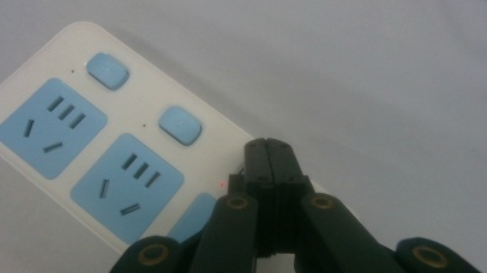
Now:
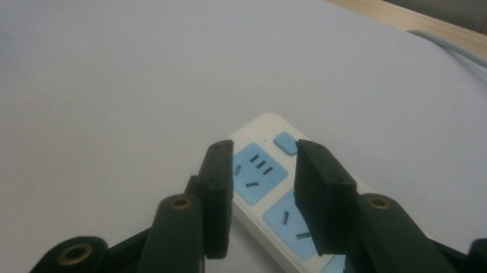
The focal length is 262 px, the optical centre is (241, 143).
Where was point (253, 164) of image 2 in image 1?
[54, 114]
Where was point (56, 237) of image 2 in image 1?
out of view
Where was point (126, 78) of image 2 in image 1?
out of view
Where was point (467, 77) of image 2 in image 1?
out of view
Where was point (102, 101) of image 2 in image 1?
out of view
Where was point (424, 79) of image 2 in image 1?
out of view
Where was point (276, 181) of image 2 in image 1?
[90, 135]
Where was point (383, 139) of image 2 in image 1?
[274, 35]
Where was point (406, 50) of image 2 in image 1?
out of view
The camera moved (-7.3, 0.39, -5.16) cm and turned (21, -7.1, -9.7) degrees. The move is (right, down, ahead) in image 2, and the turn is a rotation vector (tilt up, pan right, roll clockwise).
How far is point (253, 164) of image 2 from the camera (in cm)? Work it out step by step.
Same point in image 1: (54, 114)
Lens distortion: small
With the camera's turn undone = (54, 114) rotated by (-21, 7.1, 9.7) degrees = (97, 183)
Disparity in x = 97 - 253 = -156 px
Pixels from centre = 97 - 241 = -144 px
Depth = (focal length * move right - pixels from centre * move ahead) / disparity = (262 * (-7.3) - (-144) * (-5.16)) / (-156) = (-1912.6 - 743.04) / (-156) = -2655.64 / (-156) = 17.0 cm
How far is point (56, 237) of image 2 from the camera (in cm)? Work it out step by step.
Same point in image 1: out of view, so can't triangulate
Depth by eye: about 17.0 cm
